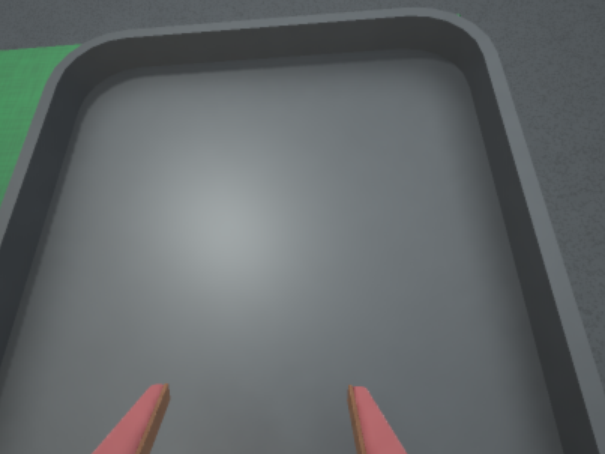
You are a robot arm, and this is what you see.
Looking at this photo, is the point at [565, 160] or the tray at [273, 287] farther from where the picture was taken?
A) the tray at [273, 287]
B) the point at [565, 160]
B
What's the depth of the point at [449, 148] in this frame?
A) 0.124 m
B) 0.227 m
B
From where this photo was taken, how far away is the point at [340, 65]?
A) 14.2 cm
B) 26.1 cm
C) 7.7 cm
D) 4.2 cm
B
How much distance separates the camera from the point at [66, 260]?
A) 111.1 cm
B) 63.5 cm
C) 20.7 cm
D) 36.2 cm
C
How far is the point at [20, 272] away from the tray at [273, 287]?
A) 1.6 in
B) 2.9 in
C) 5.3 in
C
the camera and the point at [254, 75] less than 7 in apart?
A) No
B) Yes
A
